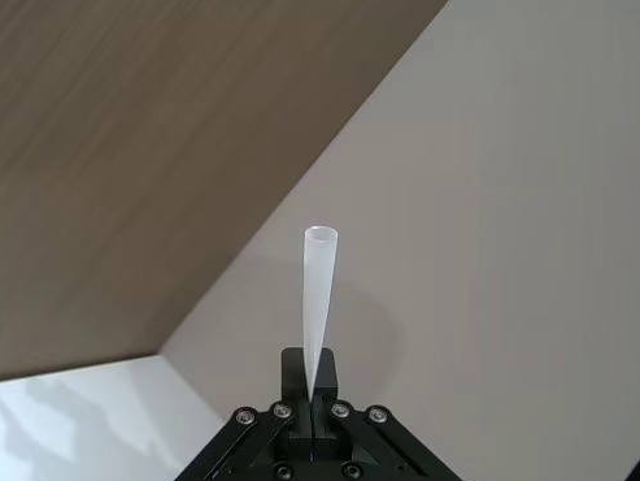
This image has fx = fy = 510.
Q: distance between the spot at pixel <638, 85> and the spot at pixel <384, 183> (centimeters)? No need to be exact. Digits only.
27

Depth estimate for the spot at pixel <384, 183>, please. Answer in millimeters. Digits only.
605

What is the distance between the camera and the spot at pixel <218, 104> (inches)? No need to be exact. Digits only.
17

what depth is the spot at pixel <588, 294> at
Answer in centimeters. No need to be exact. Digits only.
53

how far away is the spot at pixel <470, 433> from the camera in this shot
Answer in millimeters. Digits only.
561

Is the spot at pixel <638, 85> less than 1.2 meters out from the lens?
Yes.

